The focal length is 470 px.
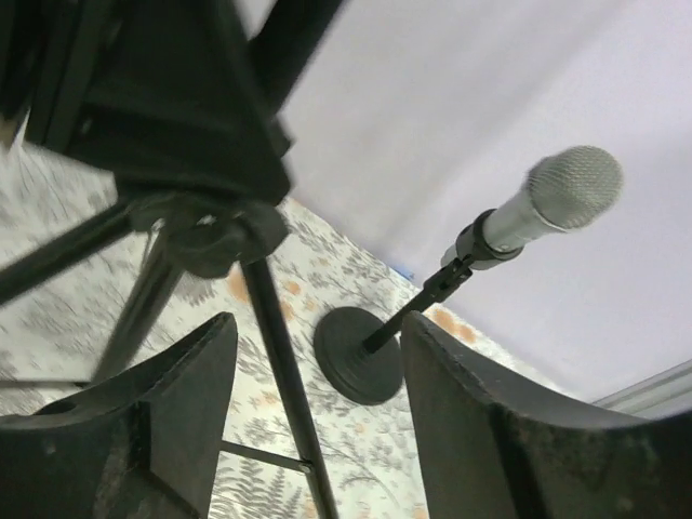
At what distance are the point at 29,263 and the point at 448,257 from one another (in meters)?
0.36

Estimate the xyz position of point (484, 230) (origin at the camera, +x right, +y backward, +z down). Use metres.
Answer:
(0.109, -0.376, -0.023)

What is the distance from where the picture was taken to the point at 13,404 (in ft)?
0.98

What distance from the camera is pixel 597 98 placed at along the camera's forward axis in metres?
0.48

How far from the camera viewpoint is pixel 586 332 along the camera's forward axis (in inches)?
25.72

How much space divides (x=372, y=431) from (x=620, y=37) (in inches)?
17.36

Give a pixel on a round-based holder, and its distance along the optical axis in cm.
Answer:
[361,357], 48.4 cm

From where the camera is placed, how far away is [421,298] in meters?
0.43

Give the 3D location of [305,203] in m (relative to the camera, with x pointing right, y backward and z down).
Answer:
(-0.055, -0.626, -0.074)

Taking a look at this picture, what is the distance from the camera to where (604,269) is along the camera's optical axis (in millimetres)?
591

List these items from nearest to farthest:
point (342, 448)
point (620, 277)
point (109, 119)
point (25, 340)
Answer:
point (109, 119)
point (25, 340)
point (342, 448)
point (620, 277)

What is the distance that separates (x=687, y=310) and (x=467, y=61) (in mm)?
417

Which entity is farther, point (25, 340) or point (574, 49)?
point (574, 49)

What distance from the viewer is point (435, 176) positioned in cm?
56.9

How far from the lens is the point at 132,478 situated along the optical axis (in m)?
0.07

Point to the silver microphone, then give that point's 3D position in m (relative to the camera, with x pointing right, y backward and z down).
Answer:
(561, 195), at (0.124, -0.276, -0.037)

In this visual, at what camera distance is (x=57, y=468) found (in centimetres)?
4.9

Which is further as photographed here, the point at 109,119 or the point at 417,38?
the point at 417,38

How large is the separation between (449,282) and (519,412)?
339mm
